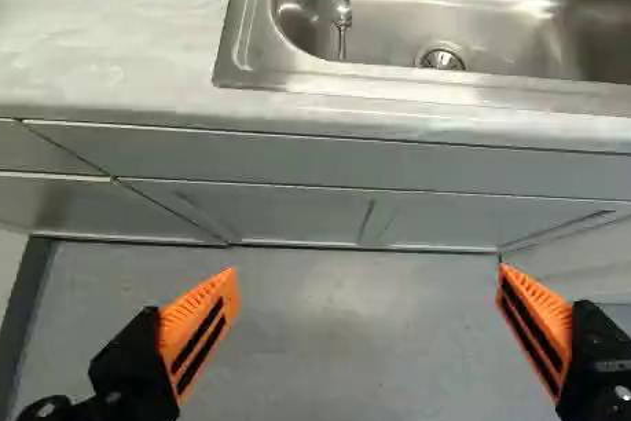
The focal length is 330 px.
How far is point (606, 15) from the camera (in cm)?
54.8
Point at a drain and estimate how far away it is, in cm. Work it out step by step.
Location: (439, 58)
Opposite edges: (419, 59), (461, 59)
Size in the image = 461 - 419 = 42 px
Actual size ≈ 7.8 cm
Depth = focal length × actual size / size in the image = 330 × 7.8 / 42 = 61.3 cm
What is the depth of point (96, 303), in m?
0.978
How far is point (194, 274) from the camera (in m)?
1.032
